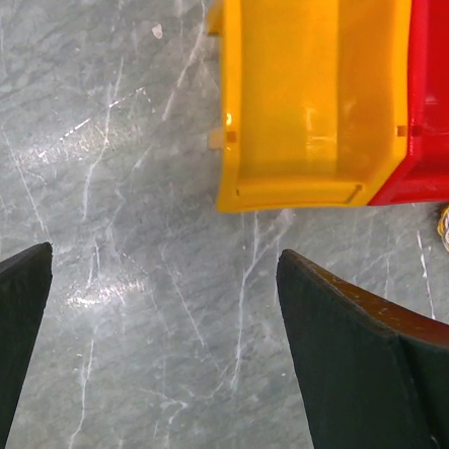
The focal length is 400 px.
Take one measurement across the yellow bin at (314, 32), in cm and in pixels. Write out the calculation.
Physical size: about 12.1 cm
Edges: (222, 87), (405, 87)
Apparent size = 405 - 222 = 183 px
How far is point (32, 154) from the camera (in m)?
0.315
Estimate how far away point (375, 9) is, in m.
0.272
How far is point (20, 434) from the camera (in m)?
0.346
